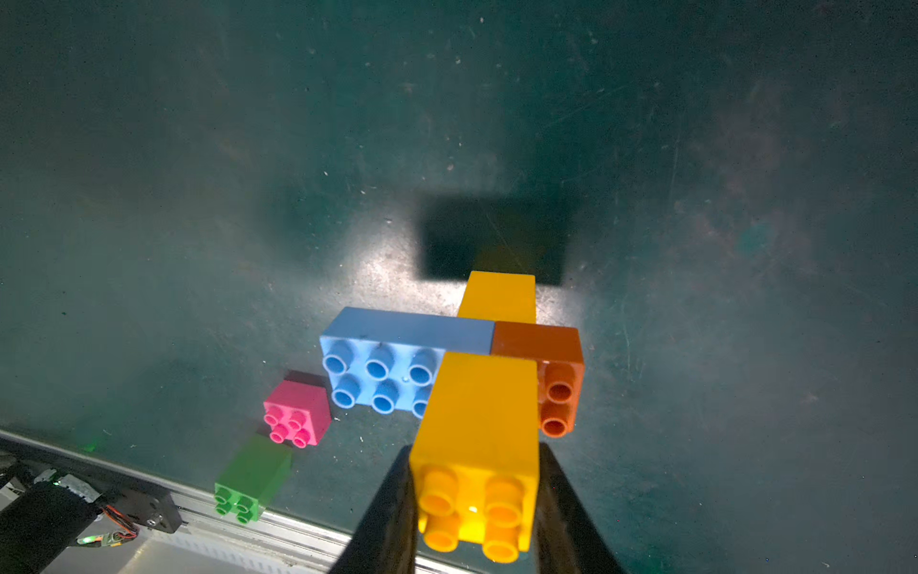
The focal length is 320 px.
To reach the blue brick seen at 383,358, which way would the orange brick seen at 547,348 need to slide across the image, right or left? left
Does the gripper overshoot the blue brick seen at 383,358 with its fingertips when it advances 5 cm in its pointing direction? yes
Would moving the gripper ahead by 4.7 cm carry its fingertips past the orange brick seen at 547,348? yes
